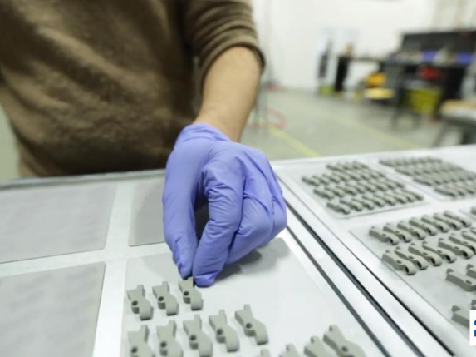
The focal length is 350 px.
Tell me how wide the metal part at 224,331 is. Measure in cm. 1.4 centimetres.
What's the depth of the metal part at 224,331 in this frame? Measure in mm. 274 millimetres.
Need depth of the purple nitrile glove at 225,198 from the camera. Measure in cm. 35.3 centimetres.
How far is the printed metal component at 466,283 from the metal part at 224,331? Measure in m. 0.221 metres.
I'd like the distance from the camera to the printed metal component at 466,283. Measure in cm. 31.9 centimetres.
